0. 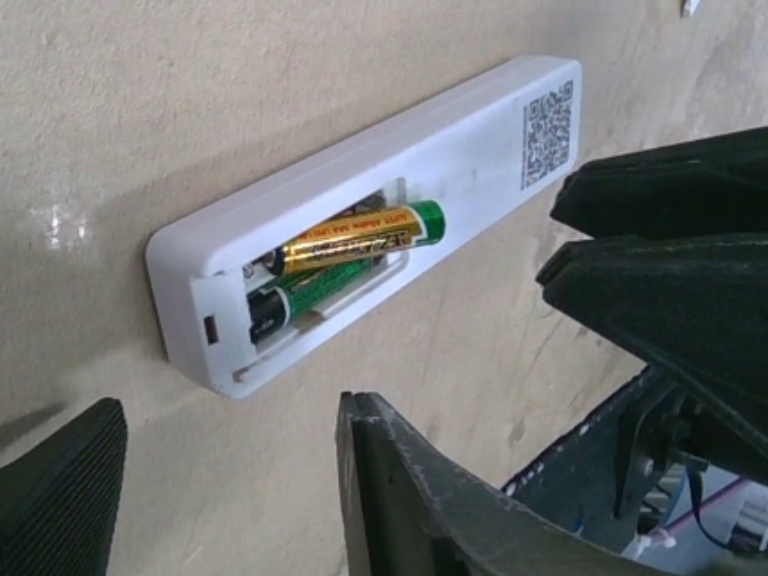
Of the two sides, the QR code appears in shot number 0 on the right.
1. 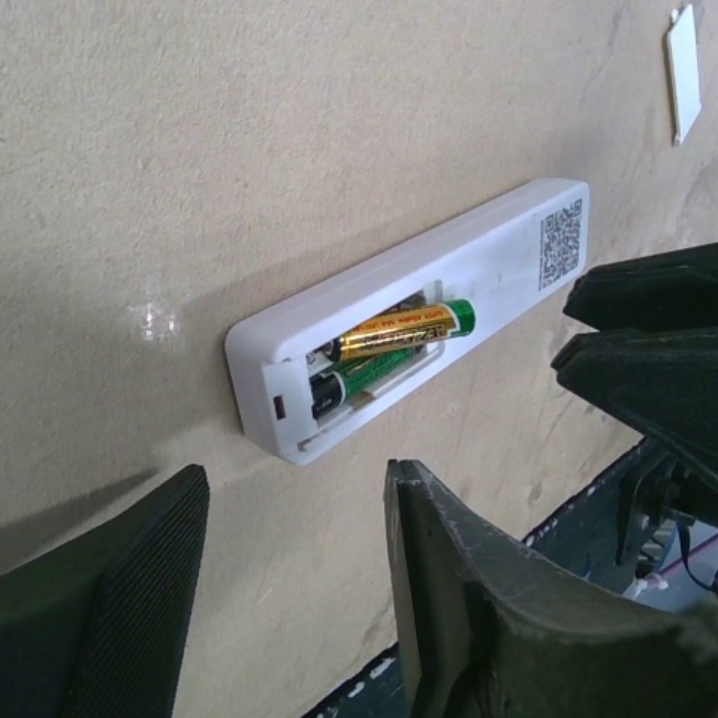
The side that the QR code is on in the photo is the right.
